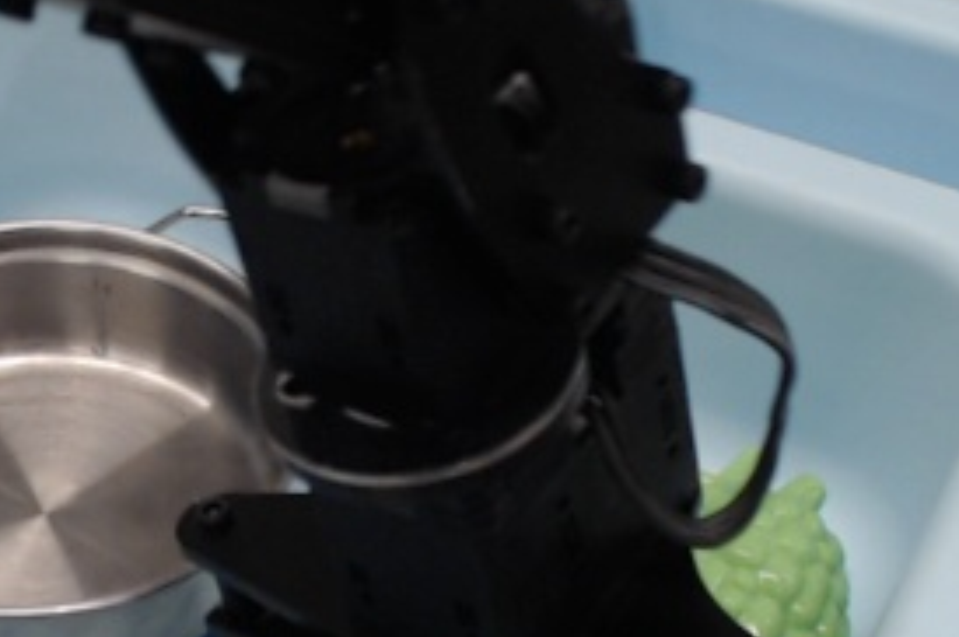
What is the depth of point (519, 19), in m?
0.211
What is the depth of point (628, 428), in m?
0.270
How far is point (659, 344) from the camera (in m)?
0.271
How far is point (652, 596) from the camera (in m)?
0.278
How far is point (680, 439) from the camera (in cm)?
28.2
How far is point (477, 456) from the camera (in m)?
0.240
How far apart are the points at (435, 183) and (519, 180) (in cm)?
0.9
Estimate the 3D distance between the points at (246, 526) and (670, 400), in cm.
6.5
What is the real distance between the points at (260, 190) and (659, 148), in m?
0.046
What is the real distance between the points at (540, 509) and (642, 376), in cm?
2.5
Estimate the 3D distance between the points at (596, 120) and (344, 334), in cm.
3.7
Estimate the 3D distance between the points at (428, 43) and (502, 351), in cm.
5.1
